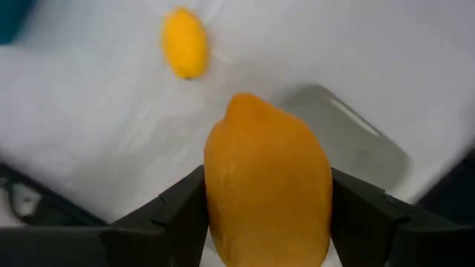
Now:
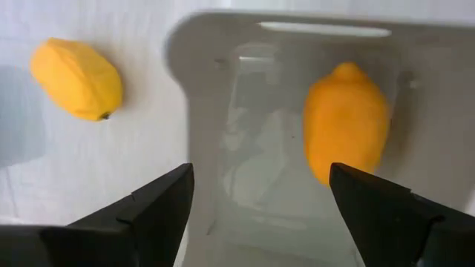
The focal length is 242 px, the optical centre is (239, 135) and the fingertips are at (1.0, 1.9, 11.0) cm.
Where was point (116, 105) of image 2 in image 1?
[199, 72]
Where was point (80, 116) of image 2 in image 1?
[177, 71]
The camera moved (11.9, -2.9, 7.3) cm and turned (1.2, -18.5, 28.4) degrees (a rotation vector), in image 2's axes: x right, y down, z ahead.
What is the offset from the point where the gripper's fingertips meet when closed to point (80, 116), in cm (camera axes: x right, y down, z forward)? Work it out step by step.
Same point in image 1: (177, 71)
Lens distortion: small
Corrected for the turn = (177, 71) rotated by (-1.2, 18.5, -28.4) degrees = (233, 96)
Parallax in x = 233 − 80 = 153 px
Pixels from centre = 233 − 239 = -6 px
Depth = (focal length × move right − pixels from centre × move ahead) ÷ parallax = (242 × 11.9 − (-6) × 7.3) ÷ 153 = (2879.8 − (-43.8)) ÷ 153 = 2923.6 ÷ 153 = 19.1 cm
Right of the camera ≈ -12.7 cm
Down from the camera ≈ -1.6 cm
Offset = (right, down, depth) − fingertips = (-12.7, -1.6, 19.1) − (1.0, 1.9, 11.0) = (-13.7, -3.5, 8.1) cm
If I closed now, would that point be between the fingertips? no
